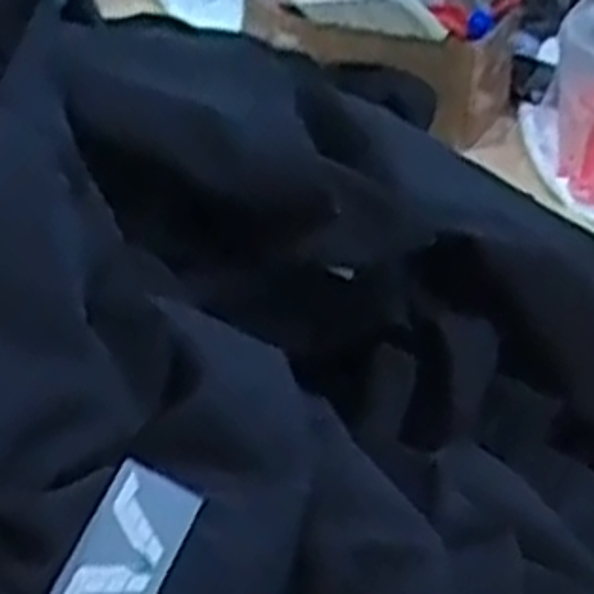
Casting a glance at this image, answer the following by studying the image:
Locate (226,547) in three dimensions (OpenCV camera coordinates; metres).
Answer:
(-0.021, 0.074, 0.364)

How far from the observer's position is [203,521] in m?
0.364

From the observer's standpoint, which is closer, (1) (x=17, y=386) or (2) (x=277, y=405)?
(1) (x=17, y=386)

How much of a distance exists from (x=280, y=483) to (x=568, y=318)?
0.821 feet

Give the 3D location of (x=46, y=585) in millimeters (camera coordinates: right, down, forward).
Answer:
(-66, 76, 327)

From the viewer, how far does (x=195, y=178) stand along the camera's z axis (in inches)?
19.65

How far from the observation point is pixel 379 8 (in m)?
0.995

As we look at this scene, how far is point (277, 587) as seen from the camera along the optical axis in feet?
1.192

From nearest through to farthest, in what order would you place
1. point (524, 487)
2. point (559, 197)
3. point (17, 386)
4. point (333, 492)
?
point (17, 386) → point (333, 492) → point (524, 487) → point (559, 197)

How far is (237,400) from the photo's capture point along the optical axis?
16.12 inches

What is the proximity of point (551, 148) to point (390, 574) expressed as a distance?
0.740m

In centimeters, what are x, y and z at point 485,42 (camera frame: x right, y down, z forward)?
(15.7, -21.1, 103.9)

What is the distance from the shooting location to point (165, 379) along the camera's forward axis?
0.396 m

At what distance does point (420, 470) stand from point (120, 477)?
167 mm

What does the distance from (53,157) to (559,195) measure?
680 millimetres

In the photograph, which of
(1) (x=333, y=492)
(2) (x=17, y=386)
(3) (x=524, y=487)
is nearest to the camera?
(2) (x=17, y=386)

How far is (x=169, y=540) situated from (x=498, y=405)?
24.4 cm

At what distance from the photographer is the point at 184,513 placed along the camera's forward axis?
14.03 inches

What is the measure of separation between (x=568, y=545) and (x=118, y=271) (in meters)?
0.239

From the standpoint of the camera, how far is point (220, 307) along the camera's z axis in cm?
51.3

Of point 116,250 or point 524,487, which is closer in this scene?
point 116,250

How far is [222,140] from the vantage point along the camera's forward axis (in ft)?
1.638

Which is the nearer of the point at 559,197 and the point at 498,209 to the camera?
the point at 498,209
